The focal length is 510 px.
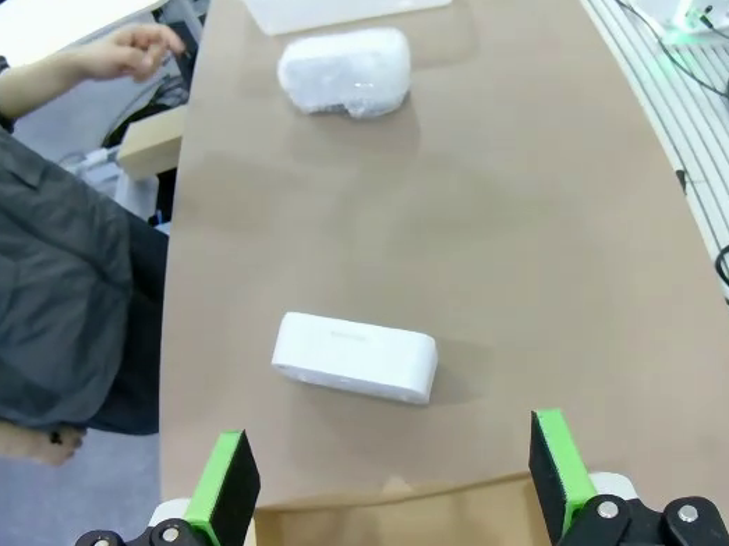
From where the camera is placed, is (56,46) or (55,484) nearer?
(56,46)

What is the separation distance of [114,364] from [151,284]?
0.540 ft

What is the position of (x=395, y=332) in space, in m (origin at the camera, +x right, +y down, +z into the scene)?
(0.025, 0.048, 0.407)

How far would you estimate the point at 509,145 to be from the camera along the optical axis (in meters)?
0.550

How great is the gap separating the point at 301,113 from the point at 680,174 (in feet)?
1.756

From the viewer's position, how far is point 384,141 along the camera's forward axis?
58.2cm

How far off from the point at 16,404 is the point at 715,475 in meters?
0.800

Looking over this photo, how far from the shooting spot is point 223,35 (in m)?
0.739

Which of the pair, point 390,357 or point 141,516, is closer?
point 390,357

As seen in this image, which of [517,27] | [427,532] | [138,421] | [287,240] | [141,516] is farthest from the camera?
[141,516]

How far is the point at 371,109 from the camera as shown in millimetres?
582

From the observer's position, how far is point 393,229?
529mm

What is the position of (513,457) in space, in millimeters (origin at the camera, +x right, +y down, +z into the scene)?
(130, 162, 411)

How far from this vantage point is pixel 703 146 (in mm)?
656

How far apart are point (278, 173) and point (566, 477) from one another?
0.536m

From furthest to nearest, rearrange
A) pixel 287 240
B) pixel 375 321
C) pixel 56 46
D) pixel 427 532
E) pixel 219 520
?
1. pixel 56 46
2. pixel 287 240
3. pixel 375 321
4. pixel 427 532
5. pixel 219 520

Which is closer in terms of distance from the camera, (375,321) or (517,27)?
(375,321)

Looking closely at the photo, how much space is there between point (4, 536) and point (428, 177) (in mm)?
2038

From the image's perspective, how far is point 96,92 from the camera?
2.294m

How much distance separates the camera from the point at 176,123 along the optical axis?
5.445 feet

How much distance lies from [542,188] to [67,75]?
0.597 meters

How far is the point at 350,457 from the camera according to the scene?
17.24 inches

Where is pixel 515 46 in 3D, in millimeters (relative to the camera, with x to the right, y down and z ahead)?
(200, -308, 617)
